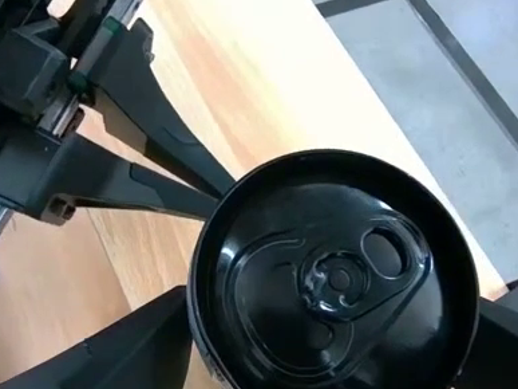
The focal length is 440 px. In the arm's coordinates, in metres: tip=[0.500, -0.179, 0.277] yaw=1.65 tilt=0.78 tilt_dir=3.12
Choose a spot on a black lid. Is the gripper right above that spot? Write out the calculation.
Black lid: at (333, 275)
Going straight down, the gripper lands at: (325, 307)
Gap right in the image ≈ -0.002 m
Gap up in the image ≈ 0.000 m
Image right, in the arm's axes = (cos(yaw), sin(yaw)) = (cos(1.65), sin(1.65)) = (-0.079, 0.997)
Image up, in the arm's axes = (-sin(yaw), cos(yaw)) = (-0.997, -0.079)
Move = gap right × image right + gap up × image up = -0.002 × (-0.079, 0.997) + 0.000 × (-0.997, -0.079) = (0.000, -0.002) m
Target = tip + move = (0.500, -0.179) + (0.000, -0.002) = (0.500, -0.181) m
Distance to move = √(0.000² + (-0.002)²) = 0.002 m
Lined up (within 0.02 m)? 0.002 < 0.02, so yes
